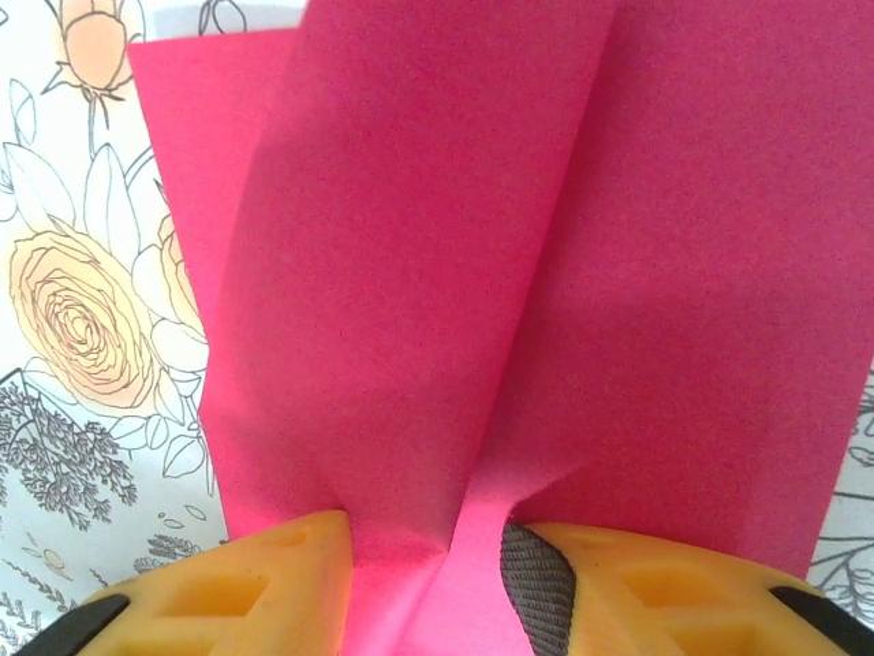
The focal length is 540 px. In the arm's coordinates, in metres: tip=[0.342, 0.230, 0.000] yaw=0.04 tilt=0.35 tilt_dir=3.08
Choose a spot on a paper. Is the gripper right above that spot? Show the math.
Paper: at (665, 376)
Where the gripper would land: (447, 530)
Gap right in the picture ≈ 0.030 m
Gap up in the picture ≈ 0.037 m
Picture right, in the arm's axes = (cos(yaw), sin(yaw)) = (cos(0.04), sin(0.04)) = (0.999, 0.040)
Picture up, in the arm's axes = (-sin(yaw), cos(yaw)) = (-0.040, 0.999)
Move = gap right × picture right + gap up × picture up = 0.030 × (0.999, 0.040) + 0.037 × (-0.040, 0.999) = (0.028, 0.038) m
Goal = tip + move = (0.342, 0.230) + (0.028, 0.038) = (0.370, 0.268) m
Distance to move = √(0.028² + 0.038²) = 0.047 m
Lined up (within 0.02 m)? 0.047 ≥ 0.02, so no
